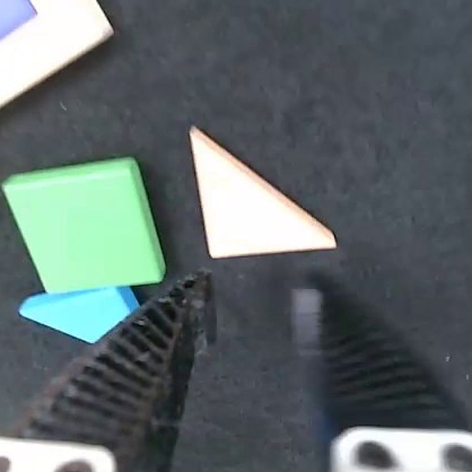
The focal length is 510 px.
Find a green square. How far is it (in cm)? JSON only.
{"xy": [84, 219], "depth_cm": 13.9}
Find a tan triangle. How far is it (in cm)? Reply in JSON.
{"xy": [250, 219], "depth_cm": 14.6}
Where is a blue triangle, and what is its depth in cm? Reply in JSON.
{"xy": [86, 313], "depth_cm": 15.4}
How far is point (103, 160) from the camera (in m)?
0.141
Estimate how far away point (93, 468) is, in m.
0.073
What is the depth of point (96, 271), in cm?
14.6
